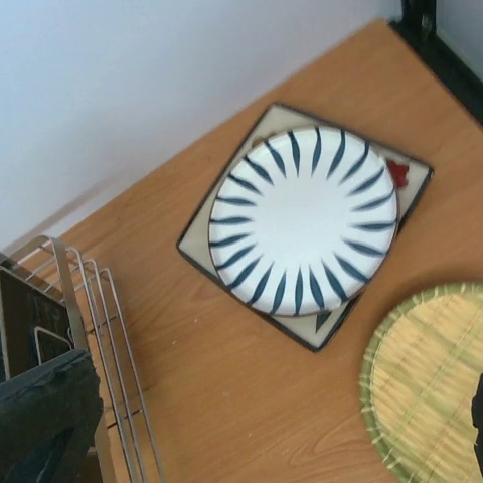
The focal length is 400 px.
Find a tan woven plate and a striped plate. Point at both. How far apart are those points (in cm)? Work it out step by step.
Tan woven plate: pixel (429, 352), depth ≈ 33.5 cm
Striped plate: pixel (306, 211), depth ≈ 40.9 cm
Difference in the image plane ≈ 16.1 cm
Depth difference = 40.9 − 33.5 = 7.4 cm
Straight-line distance = √(difference in the image plane² + depth difference²) = √(16.1² + 7.4²) = 17.7 cm
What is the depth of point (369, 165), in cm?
39.1
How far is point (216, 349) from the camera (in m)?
0.419
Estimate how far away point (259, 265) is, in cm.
40.9
